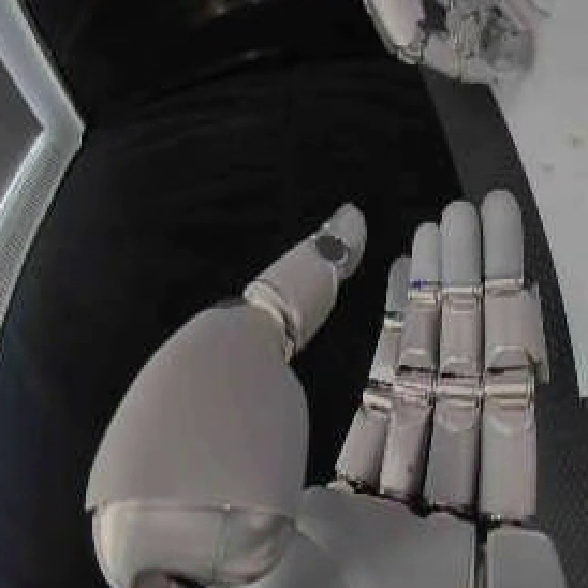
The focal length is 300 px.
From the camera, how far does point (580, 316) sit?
0.15 metres

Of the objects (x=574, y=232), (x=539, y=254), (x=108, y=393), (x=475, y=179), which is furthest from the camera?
(x=108, y=393)

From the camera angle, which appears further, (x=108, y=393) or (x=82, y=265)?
(x=82, y=265)

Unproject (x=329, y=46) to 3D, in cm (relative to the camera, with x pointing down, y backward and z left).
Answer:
(-93.6, -119.0, -14.7)

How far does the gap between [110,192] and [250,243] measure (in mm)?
854

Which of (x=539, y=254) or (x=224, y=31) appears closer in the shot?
(x=539, y=254)

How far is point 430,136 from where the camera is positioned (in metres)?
0.89

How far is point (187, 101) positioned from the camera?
135.2 cm

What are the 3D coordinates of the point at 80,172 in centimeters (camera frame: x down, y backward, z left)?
(-57.8, -140.2, 124.0)

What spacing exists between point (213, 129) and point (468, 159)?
1083 millimetres

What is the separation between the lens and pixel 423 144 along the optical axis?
2.894 feet

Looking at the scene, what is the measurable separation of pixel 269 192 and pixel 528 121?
805mm

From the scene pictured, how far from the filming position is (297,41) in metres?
1.20

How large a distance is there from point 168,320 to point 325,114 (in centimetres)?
81.1

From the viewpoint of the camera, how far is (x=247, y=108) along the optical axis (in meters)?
1.18

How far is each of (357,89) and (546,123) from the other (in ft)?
3.45

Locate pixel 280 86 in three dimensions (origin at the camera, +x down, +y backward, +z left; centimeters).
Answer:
(-74.3, -119.5, 7.3)

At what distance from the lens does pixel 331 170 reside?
91.8 centimetres

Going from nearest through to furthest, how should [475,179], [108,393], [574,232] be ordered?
1. [574,232]
2. [475,179]
3. [108,393]

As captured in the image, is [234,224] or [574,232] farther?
[234,224]

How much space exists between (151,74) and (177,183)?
0.76 metres

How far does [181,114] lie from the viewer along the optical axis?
1313 millimetres

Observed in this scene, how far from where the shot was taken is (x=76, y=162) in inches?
58.17
